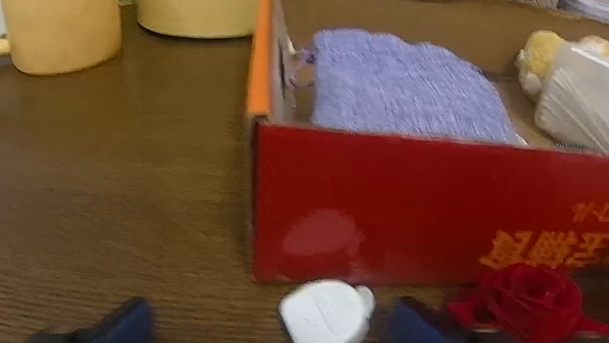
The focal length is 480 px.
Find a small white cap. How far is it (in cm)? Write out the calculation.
Pixel: (326, 326)
Edge pixels: (288, 336), (374, 298)
Size in pixels = sqrt((374 - 288)^2 + (336 - 298)^2) = 94 px
Physical size: about 3.2 cm
Depth = focal length * physical size / size in pixels = 480 * 3.2 / 94 = 16.3 cm
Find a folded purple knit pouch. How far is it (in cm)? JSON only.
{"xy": [406, 90], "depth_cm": 20.5}
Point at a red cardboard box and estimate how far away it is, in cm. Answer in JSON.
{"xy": [406, 207], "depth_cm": 15.2}
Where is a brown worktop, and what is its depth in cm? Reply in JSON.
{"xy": [17, 194], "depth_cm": 21.7}
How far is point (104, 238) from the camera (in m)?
0.197
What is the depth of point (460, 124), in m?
0.182
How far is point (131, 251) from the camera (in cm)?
19.1
